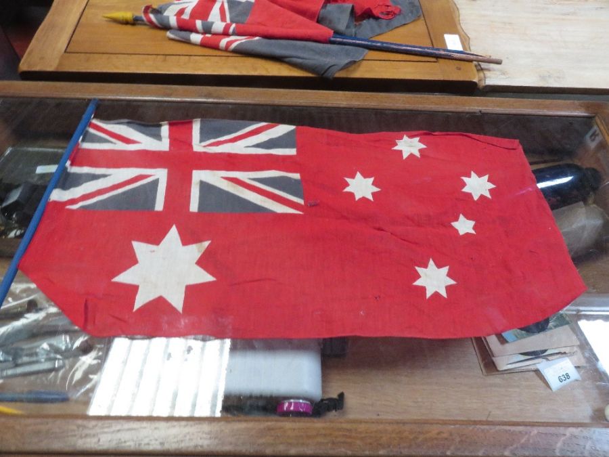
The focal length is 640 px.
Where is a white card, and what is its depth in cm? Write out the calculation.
Location: (559, 372)
Opposite edges: (537, 367), (579, 376)
Span in pixels = √((579 - 537)² + (376 - 367)²) = 43 px
True span ≈ 5.2 cm
Distance from the camera = focal length · true span / span in pixels = 640 · 5.2 / 43 = 77.4 cm
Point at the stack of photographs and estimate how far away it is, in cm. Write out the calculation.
Location: (529, 346)
Opposite edges: (479, 356), (576, 337)
Span in pixels = √((576 - 479)² + (356 - 337)²) = 99 px
True span ≈ 12.2 cm
Distance from the camera = focal length · true span / span in pixels = 640 · 12.2 / 99 = 78.9 cm
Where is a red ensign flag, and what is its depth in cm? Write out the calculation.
Location: (296, 233)
Opposite edges: (40, 229), (560, 241)
Span in pixels = √((560 - 40)² + (241 - 229)²) = 520 px
True span ≈ 66.6 cm
Distance from the camera = focal length · true span / span in pixels = 640 · 66.6 / 520 = 82.0 cm
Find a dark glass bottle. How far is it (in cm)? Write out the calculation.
Location: (566, 183)
Opposite edges: (537, 185), (600, 181)
Span in pixels = √((600 - 537)² + (185 - 181)²) = 63 px
True span ≈ 9.1 cm
Distance from the camera = focal length · true span / span in pixels = 640 · 9.1 / 63 = 92.4 cm
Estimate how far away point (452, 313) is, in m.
0.76
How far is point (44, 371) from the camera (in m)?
0.72
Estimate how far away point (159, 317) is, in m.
0.74
